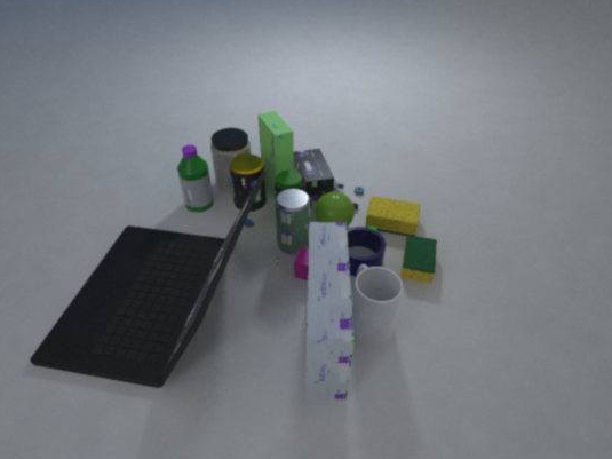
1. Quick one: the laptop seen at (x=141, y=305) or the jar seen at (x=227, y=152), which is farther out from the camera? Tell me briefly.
The jar.
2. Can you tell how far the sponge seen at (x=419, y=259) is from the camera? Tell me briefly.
It's roughly 84.8 cm from the lens.
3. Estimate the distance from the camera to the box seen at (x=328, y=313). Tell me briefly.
It's about 60.1 cm away.
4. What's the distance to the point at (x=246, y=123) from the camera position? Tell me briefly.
The point at (x=246, y=123) sits about 129.6 cm away.
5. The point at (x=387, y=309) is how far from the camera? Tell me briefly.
I'd say 68.9 cm.
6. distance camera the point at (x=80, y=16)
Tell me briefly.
Close to 199.1 cm.
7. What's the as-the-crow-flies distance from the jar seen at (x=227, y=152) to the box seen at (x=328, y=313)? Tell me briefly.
Just about 50.6 cm.
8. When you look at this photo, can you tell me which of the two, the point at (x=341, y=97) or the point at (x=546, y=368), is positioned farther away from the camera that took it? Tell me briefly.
The point at (x=341, y=97) is farther.
